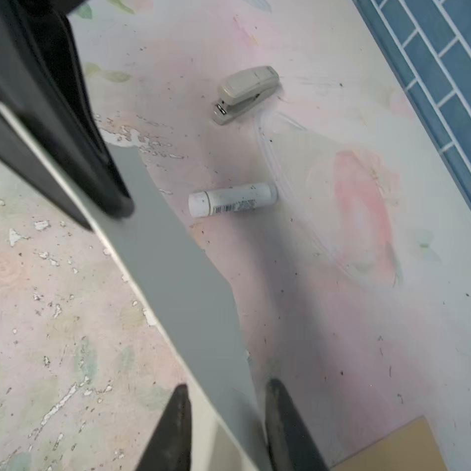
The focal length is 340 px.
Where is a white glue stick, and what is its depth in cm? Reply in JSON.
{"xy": [233, 199], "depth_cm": 36.1}
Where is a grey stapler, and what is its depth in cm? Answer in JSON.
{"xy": [245, 94], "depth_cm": 40.7}
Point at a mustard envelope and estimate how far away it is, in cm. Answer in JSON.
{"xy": [396, 457], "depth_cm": 32.6}
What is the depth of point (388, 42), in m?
0.627
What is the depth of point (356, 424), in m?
0.328
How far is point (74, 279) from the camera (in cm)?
30.7
